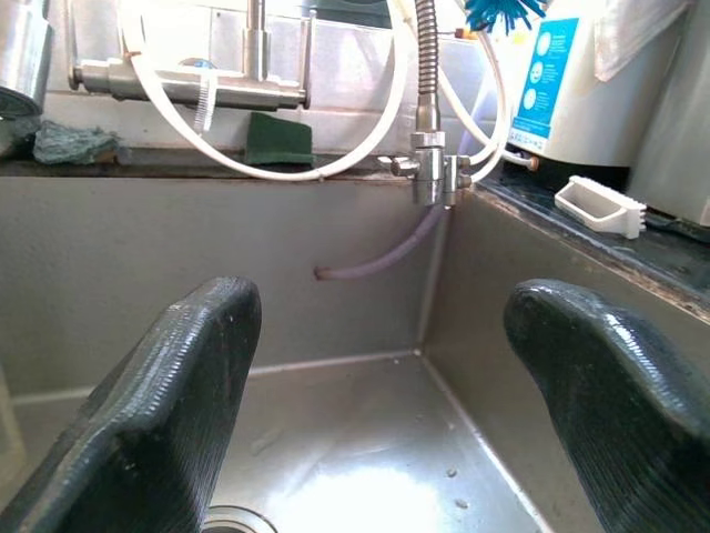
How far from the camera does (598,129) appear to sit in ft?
1.264

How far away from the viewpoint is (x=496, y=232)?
388 mm

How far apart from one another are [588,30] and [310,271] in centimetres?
31.3

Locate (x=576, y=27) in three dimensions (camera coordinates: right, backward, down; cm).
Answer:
(17.9, -36.5, -19.6)

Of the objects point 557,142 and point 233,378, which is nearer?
point 233,378

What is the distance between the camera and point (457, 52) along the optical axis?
444mm

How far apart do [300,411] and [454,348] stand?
0.169 m

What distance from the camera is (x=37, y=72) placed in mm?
155

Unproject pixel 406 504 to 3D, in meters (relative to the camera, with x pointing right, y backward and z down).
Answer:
(0.039, -0.363, 0.197)

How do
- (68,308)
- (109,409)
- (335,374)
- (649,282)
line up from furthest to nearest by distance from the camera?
1. (335,374)
2. (68,308)
3. (649,282)
4. (109,409)

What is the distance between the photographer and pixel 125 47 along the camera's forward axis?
324mm

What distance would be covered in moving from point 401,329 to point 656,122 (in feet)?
1.013

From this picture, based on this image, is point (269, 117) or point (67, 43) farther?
point (269, 117)

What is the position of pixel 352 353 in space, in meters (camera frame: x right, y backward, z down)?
(-0.008, -0.503, 0.100)

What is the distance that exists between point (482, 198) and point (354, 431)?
9.84 inches

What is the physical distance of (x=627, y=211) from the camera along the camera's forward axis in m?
0.308

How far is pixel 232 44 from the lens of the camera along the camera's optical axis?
15.04 inches

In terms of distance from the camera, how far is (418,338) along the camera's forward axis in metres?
0.522

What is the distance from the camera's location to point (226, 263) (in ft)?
1.340

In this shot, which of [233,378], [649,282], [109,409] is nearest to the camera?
[109,409]

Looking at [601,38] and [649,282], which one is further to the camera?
[601,38]

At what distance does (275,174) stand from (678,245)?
0.305 meters

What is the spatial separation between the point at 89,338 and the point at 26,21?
1.019ft
